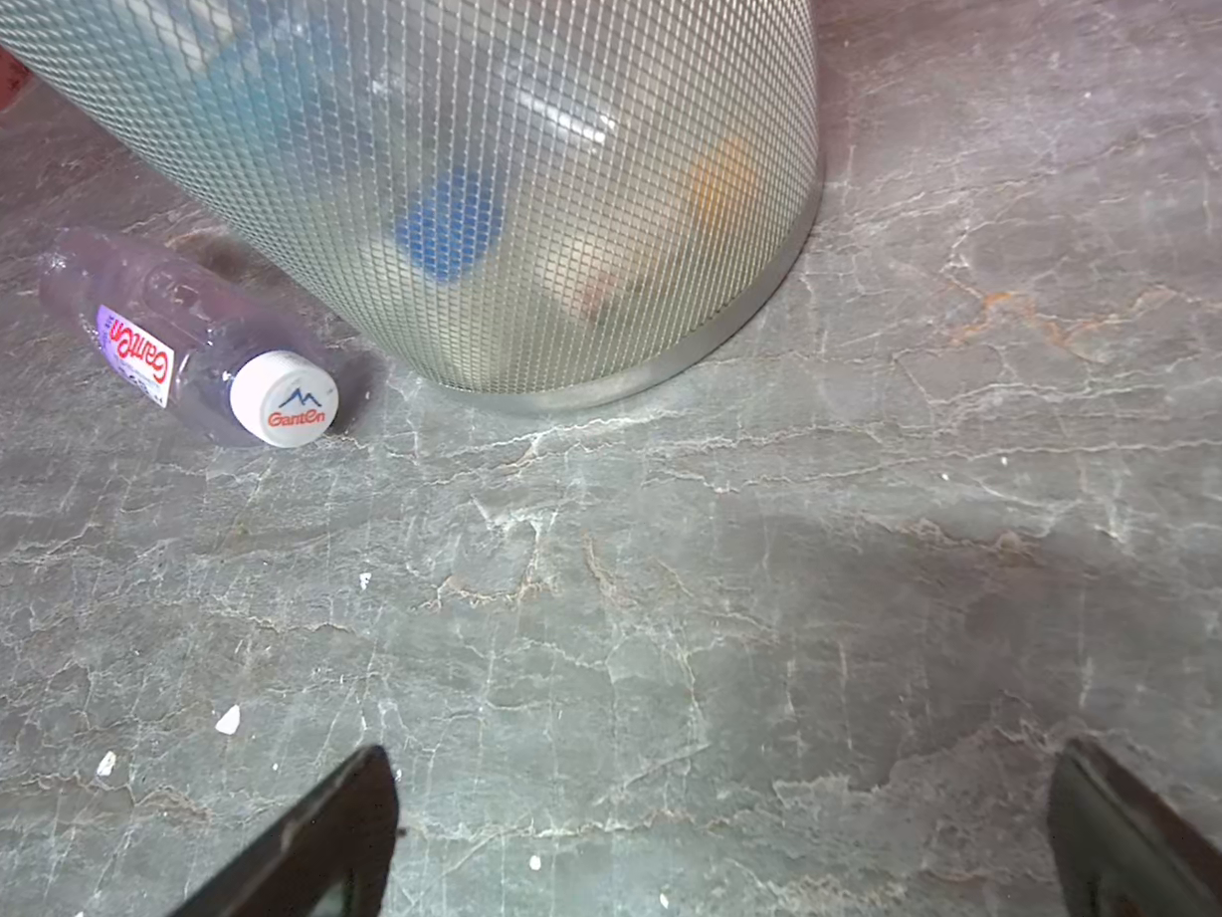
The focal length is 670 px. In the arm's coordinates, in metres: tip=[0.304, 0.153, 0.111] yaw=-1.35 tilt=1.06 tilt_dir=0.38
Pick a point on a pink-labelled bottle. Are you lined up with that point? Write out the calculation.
Pink-labelled bottle: at (223, 361)
Going straight down, the gripper lands at: (813, 820)
Gap right in the image ≈ -0.202 m
Gap up in the image ≈ 0.142 m
Image right, in the arm's axes = (cos(yaw), sin(yaw)) = (cos(-1.35), sin(-1.35)) = (0.219, -0.976)
Image up, in the arm's axes = (-sin(yaw), cos(yaw)) = (0.976, 0.219)
Move = gap right × image right + gap up × image up = -0.202 × (0.219, -0.976) + 0.142 × (0.976, 0.219) = (0.094, 0.228) m
Target = tip + move = (0.304, 0.153) + (0.094, 0.228) = (0.398, 0.381) m
Length of the move = √(0.094² + 0.228²) = 0.247 m
Lined up (within 0.02 m)? 0.247 ≥ 0.02, so no
